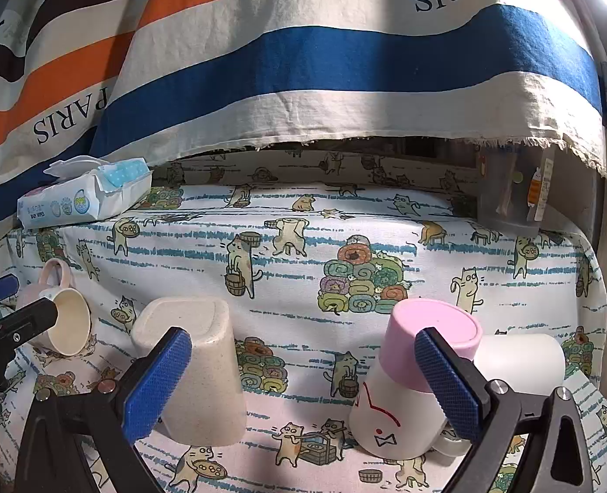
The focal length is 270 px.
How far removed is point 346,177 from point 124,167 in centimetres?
28.6

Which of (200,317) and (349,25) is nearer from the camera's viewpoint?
(200,317)

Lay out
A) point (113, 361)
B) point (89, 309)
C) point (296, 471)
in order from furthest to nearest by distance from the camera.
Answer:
1. point (89, 309)
2. point (113, 361)
3. point (296, 471)

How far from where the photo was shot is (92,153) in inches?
10.81

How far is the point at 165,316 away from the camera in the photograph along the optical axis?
15.7 cm

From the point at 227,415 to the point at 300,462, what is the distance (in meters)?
0.064

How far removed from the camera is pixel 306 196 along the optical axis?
28.9 centimetres

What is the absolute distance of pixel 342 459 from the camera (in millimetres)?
149

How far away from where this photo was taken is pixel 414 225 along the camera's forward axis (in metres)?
0.207

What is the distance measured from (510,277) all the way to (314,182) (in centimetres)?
24.3

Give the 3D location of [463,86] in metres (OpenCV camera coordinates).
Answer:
(0.141, -0.143, 0.176)

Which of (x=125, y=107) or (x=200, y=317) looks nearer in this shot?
(x=200, y=317)

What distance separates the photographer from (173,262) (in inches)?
8.72

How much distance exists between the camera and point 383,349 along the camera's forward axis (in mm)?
160

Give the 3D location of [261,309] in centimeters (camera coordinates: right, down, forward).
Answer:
(-3.6, 5.3, 22.1)

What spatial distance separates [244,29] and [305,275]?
0.247 metres

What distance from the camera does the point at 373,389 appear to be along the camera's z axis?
0.510ft
